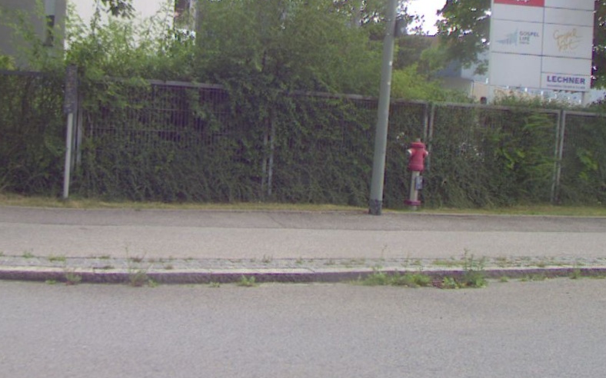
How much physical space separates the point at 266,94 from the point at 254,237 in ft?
11.4

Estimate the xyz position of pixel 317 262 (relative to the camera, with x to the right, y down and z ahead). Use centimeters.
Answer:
(12, 67, 747)

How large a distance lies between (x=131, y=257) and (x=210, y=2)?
6.23 meters

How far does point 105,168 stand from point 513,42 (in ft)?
27.7

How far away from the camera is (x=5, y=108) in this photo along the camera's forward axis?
33.5 feet

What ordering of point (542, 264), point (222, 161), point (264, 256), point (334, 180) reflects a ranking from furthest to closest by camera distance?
point (334, 180), point (222, 161), point (542, 264), point (264, 256)

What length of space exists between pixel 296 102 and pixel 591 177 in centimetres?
632

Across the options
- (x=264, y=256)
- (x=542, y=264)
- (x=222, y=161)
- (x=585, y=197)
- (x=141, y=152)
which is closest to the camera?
(x=264, y=256)

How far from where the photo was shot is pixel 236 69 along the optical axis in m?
11.1

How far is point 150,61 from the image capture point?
1051 centimetres

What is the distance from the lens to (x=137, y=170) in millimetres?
10359

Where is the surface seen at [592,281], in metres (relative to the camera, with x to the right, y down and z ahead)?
(2.81, 0.87, 8.11)

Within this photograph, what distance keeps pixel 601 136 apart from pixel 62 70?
10098mm

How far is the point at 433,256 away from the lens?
8.34 meters

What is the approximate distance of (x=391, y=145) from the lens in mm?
12734

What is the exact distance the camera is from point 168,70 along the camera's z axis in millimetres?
10735

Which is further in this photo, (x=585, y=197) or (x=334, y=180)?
(x=585, y=197)

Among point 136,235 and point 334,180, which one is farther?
point 334,180

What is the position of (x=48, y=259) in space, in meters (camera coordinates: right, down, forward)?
(-2.24, 0.61, 6.54)

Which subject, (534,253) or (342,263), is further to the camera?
(534,253)

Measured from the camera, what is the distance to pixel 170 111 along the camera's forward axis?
1086 centimetres

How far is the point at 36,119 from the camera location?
10.8 meters

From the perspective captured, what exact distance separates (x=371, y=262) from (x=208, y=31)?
5.25 metres
